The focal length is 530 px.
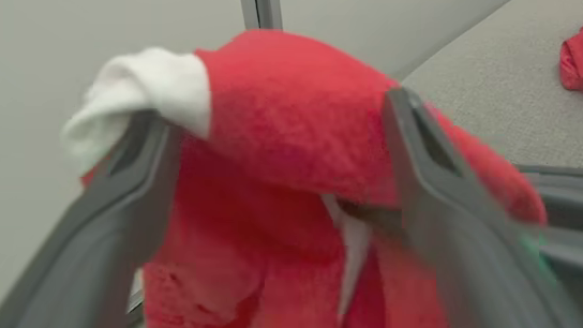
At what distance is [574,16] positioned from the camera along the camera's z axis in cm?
58.1

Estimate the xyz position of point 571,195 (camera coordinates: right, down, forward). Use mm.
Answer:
(63, 7, 120)

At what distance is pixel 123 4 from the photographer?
56.8 centimetres

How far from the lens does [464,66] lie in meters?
0.554

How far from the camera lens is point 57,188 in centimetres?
60.1

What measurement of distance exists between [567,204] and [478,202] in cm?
5.6

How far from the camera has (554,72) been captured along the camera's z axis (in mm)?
500

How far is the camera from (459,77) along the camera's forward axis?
53.8 cm

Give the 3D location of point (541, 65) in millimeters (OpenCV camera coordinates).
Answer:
(254, -98, 515)

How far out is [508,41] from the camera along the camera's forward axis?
57.8 centimetres

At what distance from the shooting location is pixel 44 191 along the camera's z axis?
1.941 ft

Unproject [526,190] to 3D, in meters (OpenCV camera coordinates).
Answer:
(0.051, 0.006, 0.115)

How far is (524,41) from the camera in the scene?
566 millimetres
